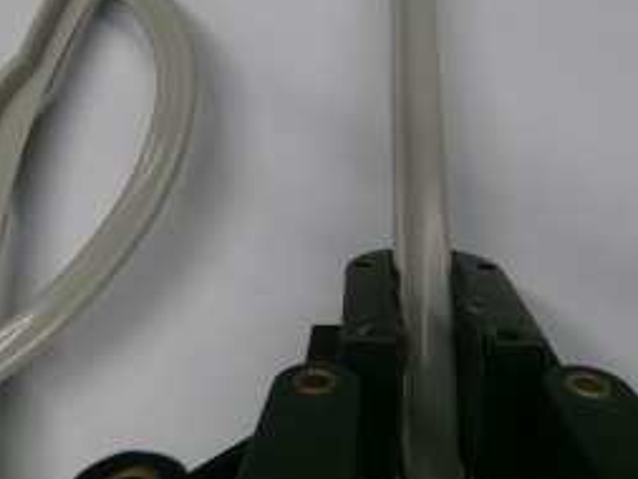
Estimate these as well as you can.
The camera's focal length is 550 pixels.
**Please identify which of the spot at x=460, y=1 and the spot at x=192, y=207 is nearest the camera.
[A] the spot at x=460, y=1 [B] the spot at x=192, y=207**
B

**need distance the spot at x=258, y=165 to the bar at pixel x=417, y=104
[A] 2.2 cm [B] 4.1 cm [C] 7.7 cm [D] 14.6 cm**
B

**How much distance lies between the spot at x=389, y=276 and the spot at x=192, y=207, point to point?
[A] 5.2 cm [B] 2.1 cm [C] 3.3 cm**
A

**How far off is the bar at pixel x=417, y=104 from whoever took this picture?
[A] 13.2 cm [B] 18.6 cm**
A

